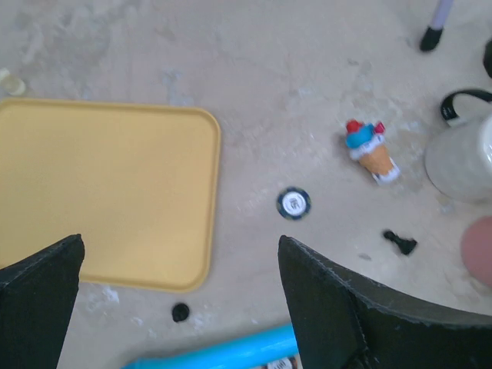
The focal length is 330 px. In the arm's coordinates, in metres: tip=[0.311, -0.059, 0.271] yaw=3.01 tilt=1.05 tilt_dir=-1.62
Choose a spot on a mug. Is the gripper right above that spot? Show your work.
Mug: at (472, 153)
Going straight down, the gripper lands at: (217, 249)
Error right in the image ≈ 0.248 m
Error up in the image ≈ 0.090 m
Image right, in the arm's axes = (cos(yaw), sin(yaw)) = (cos(3.01), sin(3.01)) = (-0.991, 0.131)
Image up, in the arm's axes = (-sin(yaw), cos(yaw)) = (-0.131, -0.991)
Move = error right × image right + error up × image up = 0.248 × (-0.991, 0.131) + 0.090 × (-0.131, -0.991) = (-0.258, -0.057) m
Target = tip + move = (0.311, -0.059) + (-0.258, -0.057) = (0.053, -0.116) m
Length of the move = √((-0.258)² + (-0.057)²) = 0.264 m
Lined up (within 0.02 m)? 0.264 ≥ 0.02, so no
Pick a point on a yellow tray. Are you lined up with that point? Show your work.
Yellow tray: at (98, 171)
Going straight down, the gripper lands at: (217, 249)
Error right in the image ≈ -0.148 m
Error up in the image ≈ 0.095 m
Image right, in the arm's axes = (cos(yaw), sin(yaw)) = (cos(3.01), sin(3.01)) = (-0.991, 0.131)
Image up, in the arm's axes = (-sin(yaw), cos(yaw)) = (-0.131, -0.991)
Move = error right × image right + error up × image up = -0.148 × (-0.991, 0.131) + 0.095 × (-0.131, -0.991) = (0.134, -0.114) m
Target = tip + move = (0.311, -0.059) + (0.134, -0.114) = (0.445, -0.173) m
Length of the move = √(0.134² + (-0.114)²) = 0.176 m
Lined up (within 0.02 m)? 0.176 ≥ 0.02, so no
